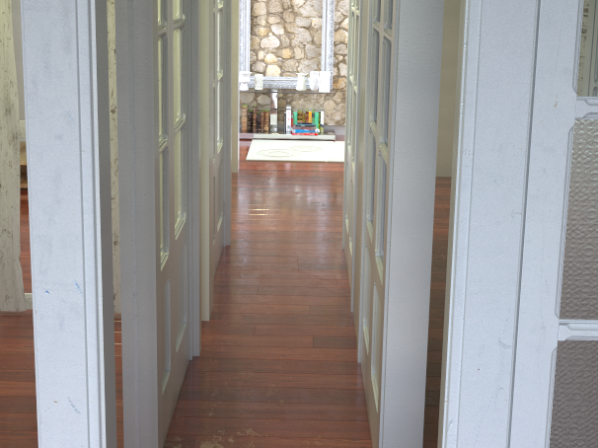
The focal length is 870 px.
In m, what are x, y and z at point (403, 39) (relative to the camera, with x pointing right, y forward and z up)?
(0.33, 2.71, 0.58)

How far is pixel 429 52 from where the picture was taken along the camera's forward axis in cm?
272

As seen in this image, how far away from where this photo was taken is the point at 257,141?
9.56m

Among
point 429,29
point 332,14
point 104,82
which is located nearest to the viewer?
point 104,82

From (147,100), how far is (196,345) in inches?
71.7

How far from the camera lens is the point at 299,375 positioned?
13.6 feet

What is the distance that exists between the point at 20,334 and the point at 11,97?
3.98 feet

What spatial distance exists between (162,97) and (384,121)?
859 millimetres

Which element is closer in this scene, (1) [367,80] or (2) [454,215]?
(2) [454,215]

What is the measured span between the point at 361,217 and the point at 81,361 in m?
2.56

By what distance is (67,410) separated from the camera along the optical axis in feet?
5.70

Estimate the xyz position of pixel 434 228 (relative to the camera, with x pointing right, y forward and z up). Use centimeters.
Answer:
(100, 651, -3)

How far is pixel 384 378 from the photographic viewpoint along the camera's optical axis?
121 inches

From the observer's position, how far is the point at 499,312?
1.68m

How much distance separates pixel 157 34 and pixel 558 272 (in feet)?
5.36

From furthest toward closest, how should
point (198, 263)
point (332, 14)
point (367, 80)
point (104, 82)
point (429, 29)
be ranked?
point (332, 14) > point (198, 263) > point (367, 80) > point (429, 29) > point (104, 82)

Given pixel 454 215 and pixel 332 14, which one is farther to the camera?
pixel 332 14

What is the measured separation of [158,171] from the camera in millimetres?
2910

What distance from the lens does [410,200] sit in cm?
286

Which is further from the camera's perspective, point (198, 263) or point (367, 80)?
point (198, 263)

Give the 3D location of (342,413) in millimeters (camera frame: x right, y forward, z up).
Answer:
(186, 3805, -801)

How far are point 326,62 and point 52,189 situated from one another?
27.6ft

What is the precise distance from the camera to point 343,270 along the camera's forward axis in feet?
18.2
